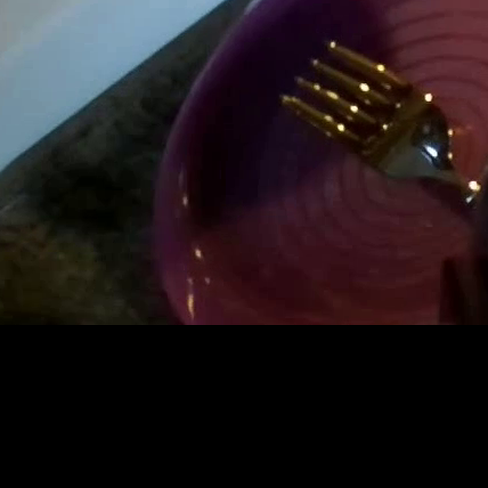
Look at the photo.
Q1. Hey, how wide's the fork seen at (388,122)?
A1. 27 millimeters.

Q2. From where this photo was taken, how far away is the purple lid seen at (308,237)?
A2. 279 millimeters.

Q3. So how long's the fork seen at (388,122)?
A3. 56 millimeters.

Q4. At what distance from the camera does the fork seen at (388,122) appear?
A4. 251 millimeters.

